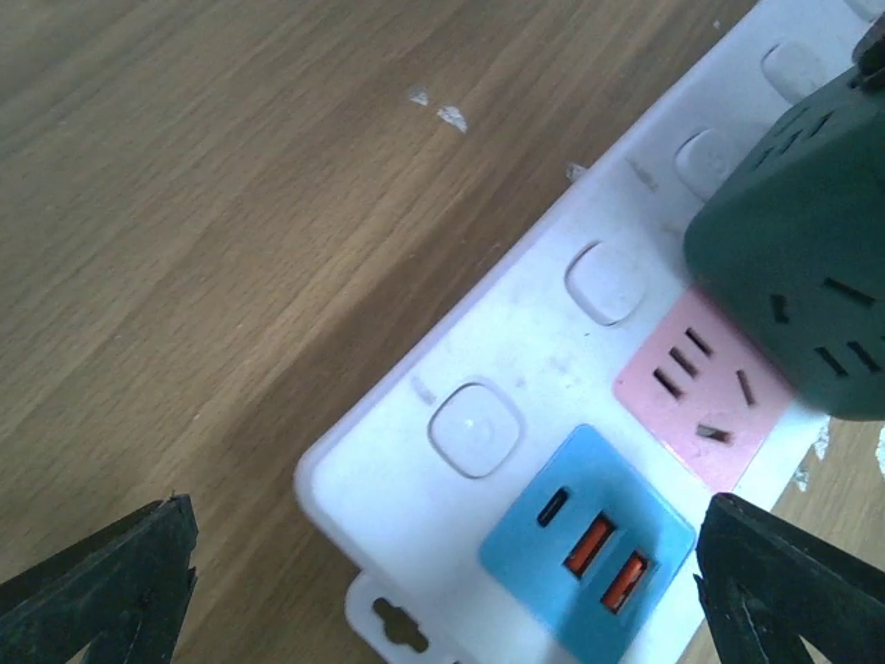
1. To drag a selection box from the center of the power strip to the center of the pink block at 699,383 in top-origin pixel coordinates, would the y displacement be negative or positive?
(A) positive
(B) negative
B
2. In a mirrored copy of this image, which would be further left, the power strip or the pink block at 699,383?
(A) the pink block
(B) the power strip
A
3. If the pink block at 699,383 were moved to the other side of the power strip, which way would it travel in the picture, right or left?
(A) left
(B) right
A
